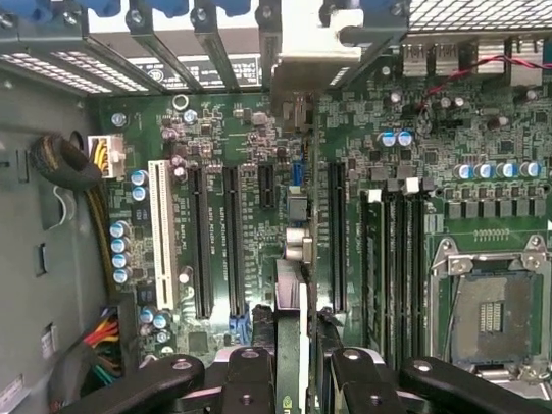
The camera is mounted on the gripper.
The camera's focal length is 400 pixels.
Prompt: Distance, the motherboard @ (430, 133) to the gpu @ (289, 305)? Reply in plain English.
Response: The distance is about 0.155 meters.

Prompt: What depth does the camera see the gpu @ (289, 305) at? Reply in plain English.
Response: 0.135 meters from the camera.

Prompt: Which has the larger depth value, the point at (214, 68) or the motherboard @ (430, 133)? Reply in plain English.
Response: Looks like the motherboard @ (430, 133).

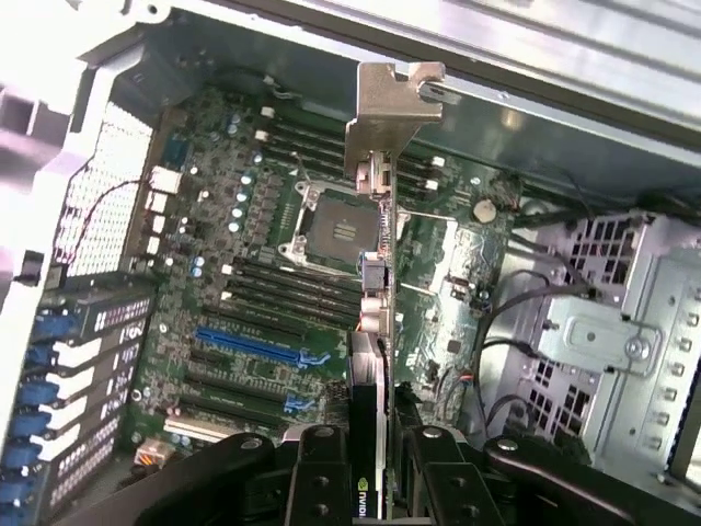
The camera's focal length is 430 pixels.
Prompt: Distance, the silver drive cage @ (613, 340) to the pale metal end bracket @ (386, 111)? Reply in plain English.
Response: The distance is about 0.281 meters.

Prompt: What depth does the camera see the pale metal end bracket @ (386, 111) at? Reply in plain English.
Response: 0.115 meters from the camera.

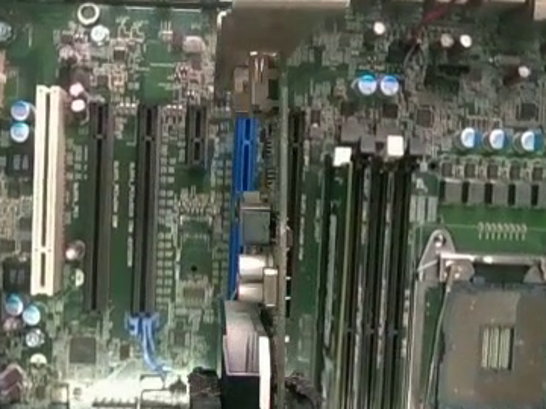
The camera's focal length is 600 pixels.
Prompt: Distance, the gpu @ (252, 362) to the motherboard @ (496, 164)? Reply in plain English.
Response: The distance is about 0.180 meters.

Prompt: What depth does the camera see the gpu @ (252, 362) at? Reply in plain English.
Response: 0.133 meters from the camera.

